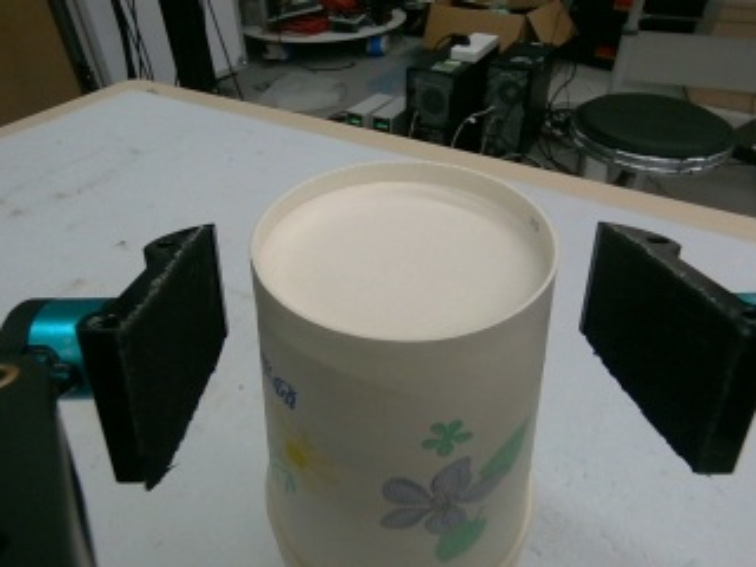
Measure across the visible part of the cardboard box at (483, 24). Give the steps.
Physical size ≈ 72.6 cm
Edge pixels: (426, 26), (570, 23)
Size in the image = √((570 - 426)² + (26 - 23)²) = 144 px
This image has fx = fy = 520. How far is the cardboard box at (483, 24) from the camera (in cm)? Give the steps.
Depth = focal length · physical size / size in the image = 520 · 72.6 / 144 = 262.2 cm
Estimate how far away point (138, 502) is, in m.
0.248
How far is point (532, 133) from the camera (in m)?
1.918
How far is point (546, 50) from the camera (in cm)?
179.5
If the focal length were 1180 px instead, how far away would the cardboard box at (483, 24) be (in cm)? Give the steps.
Depth = focal length · physical size / size in the image = 1180 · 72.6 / 144 = 594.9 cm
